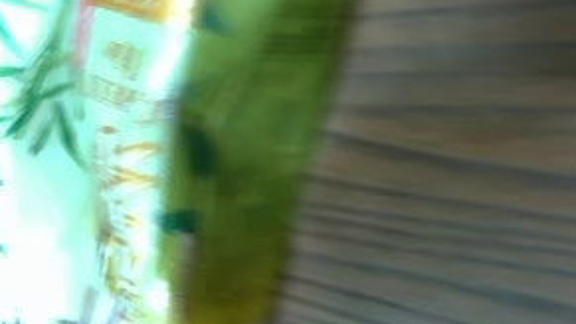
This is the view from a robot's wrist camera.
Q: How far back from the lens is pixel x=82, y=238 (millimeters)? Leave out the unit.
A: 174
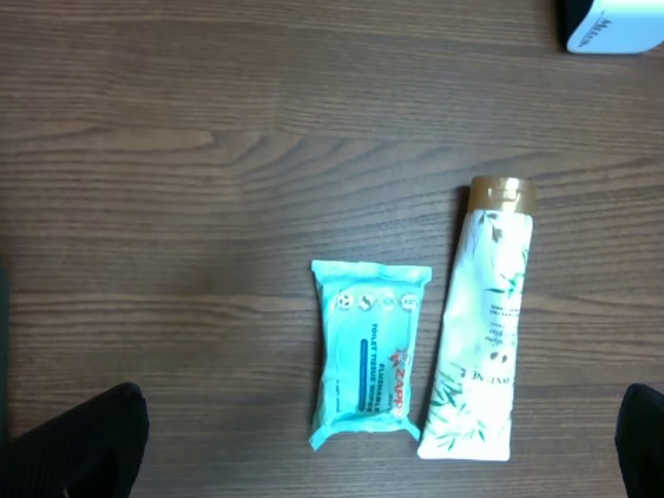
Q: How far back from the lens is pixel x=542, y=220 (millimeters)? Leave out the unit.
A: 355
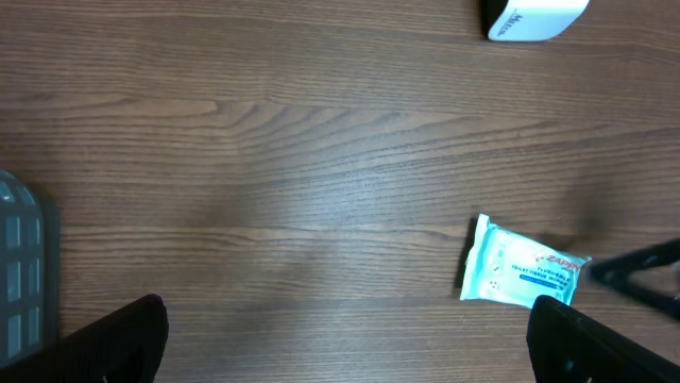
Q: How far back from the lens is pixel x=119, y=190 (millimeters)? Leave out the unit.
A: 316
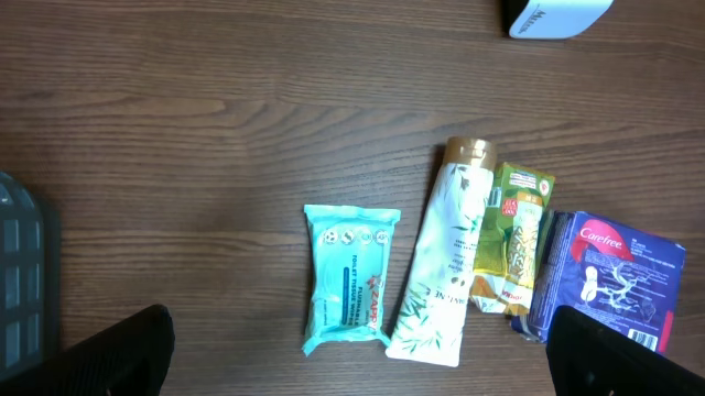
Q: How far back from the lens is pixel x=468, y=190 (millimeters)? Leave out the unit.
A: 315
